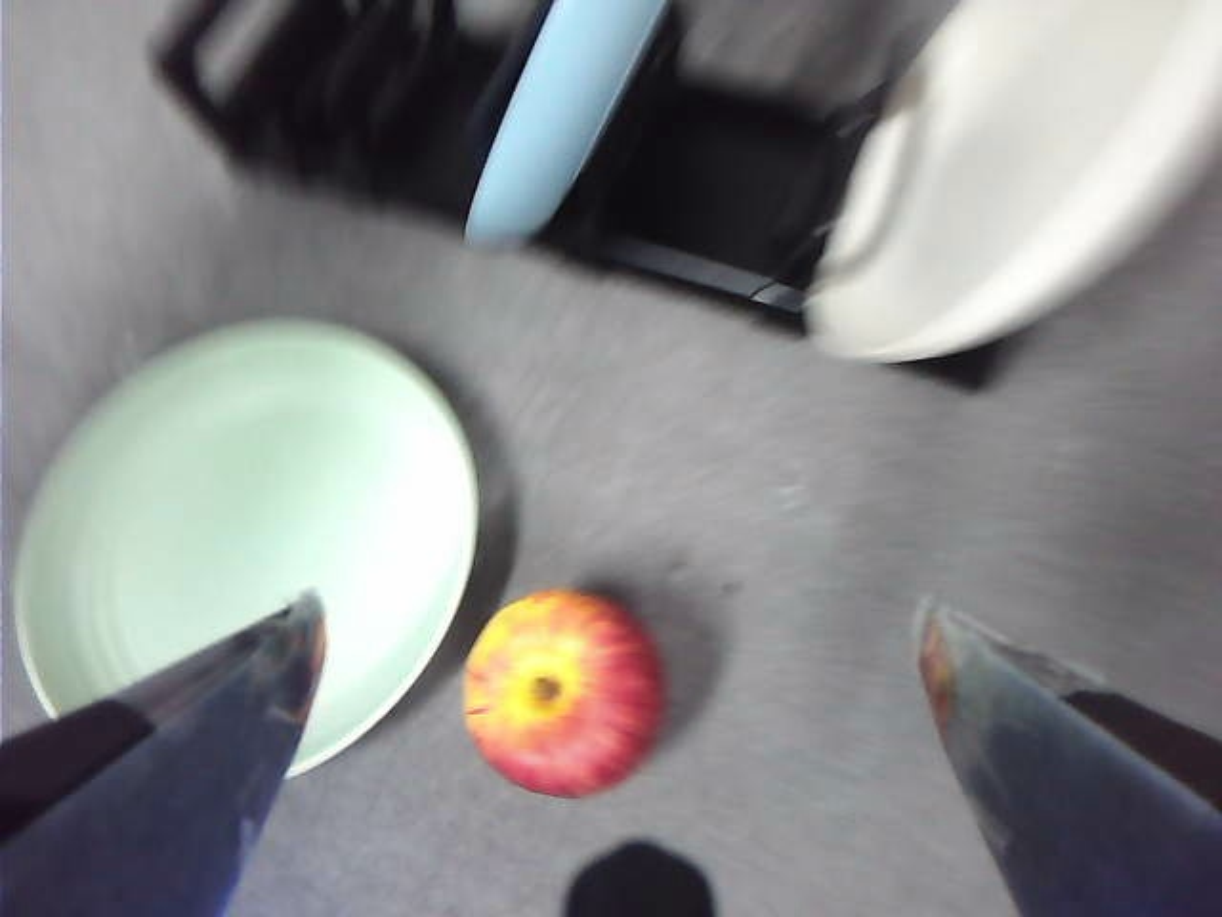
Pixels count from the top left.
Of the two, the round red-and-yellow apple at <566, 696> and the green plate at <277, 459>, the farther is the green plate.
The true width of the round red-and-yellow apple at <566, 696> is 67 mm.
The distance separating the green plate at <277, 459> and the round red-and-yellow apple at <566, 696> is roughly 190 mm.
